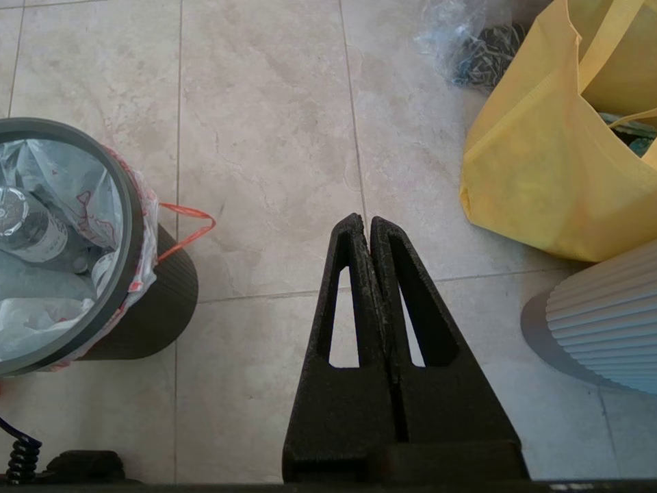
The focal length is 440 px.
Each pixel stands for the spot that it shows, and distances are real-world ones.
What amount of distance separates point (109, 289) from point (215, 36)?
60.0cm

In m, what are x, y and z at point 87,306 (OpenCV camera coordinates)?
(-0.261, 0.065, 0.477)

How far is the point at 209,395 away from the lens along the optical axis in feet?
2.10

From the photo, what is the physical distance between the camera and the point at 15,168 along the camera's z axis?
445 mm

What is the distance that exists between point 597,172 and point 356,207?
36.4 centimetres

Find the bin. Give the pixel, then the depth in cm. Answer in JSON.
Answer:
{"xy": [167, 309], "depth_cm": 56.8}

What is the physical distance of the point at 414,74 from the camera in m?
0.78

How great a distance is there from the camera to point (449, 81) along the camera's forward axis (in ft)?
2.53

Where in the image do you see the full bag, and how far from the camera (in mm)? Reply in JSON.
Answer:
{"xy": [17, 287], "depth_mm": 491}

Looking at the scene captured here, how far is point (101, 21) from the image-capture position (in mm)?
841

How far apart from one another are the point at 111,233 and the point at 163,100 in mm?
373

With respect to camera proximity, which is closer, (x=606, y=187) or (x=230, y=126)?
(x=606, y=187)

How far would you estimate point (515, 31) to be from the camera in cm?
70.7

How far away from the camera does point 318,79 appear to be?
2.585ft

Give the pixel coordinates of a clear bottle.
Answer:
(17,223)

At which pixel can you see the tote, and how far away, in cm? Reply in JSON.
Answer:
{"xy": [543, 178], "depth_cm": 54.8}

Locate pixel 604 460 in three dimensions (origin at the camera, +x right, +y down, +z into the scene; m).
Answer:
(0.379, 0.294, 0.598)

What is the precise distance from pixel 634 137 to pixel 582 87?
0.266 ft

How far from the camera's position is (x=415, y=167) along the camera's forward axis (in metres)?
0.73

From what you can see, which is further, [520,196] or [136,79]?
[136,79]

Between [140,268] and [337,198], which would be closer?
[140,268]
